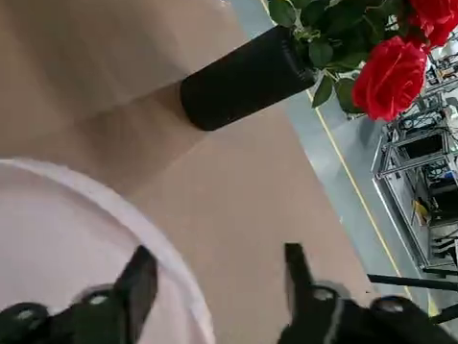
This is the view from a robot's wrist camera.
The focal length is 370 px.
the black vase at (263,73) depth from viewpoint = 19.3 inches
the black vase at (263,73) est. width = 3.5 inches
